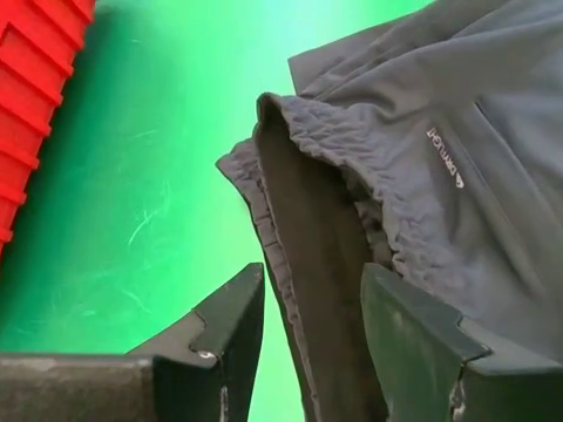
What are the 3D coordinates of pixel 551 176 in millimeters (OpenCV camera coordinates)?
(121, -15, 174)

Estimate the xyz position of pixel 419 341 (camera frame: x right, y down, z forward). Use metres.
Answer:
(0.025, 0.024, 0.069)

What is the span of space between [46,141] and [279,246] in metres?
0.278

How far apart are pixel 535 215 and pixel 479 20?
4.58 inches

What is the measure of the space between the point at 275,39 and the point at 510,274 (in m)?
0.251

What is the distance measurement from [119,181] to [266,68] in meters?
0.153

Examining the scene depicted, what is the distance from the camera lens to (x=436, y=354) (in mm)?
63

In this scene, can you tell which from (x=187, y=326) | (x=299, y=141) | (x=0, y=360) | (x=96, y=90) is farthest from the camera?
(x=96, y=90)

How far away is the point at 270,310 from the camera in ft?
0.765

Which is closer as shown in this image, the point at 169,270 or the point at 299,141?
the point at 299,141

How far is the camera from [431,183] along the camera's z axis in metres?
0.205

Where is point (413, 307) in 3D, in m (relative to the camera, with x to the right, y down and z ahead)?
(0.026, 0.019, 0.075)

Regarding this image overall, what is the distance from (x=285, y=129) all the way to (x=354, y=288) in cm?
9.6

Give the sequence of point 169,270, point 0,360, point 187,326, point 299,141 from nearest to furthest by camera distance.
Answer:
point 0,360
point 187,326
point 299,141
point 169,270

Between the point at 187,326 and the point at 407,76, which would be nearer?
the point at 187,326

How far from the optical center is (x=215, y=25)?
0.350 metres

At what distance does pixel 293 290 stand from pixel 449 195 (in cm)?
9.6

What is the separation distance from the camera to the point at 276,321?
9.07 inches

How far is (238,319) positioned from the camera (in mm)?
70

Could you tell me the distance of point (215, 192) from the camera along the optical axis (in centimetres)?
27.9

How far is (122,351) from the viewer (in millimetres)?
251

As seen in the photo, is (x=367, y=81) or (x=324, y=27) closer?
(x=367, y=81)

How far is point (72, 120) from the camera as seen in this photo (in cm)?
35.7
